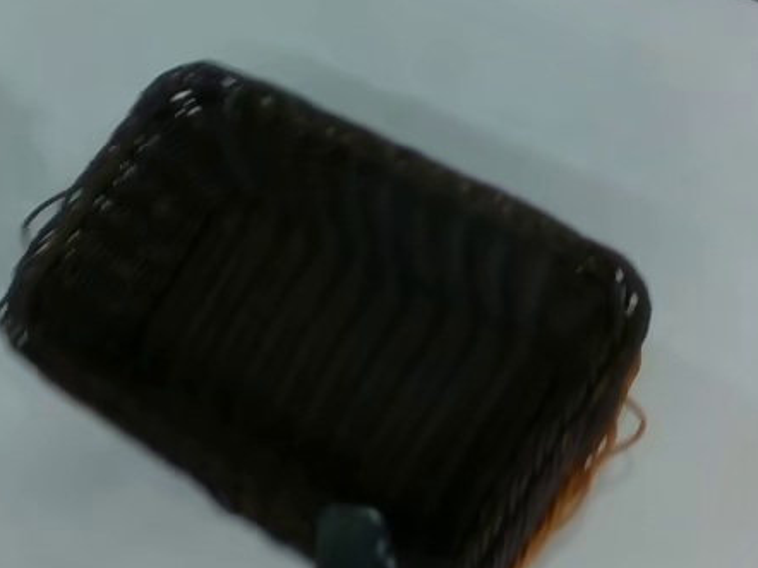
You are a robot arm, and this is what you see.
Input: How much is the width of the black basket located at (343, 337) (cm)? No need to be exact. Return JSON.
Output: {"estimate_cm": 21}
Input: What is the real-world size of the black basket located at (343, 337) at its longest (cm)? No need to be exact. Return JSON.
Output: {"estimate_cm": 33}
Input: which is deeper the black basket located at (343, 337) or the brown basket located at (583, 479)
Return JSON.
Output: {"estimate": "black basket"}
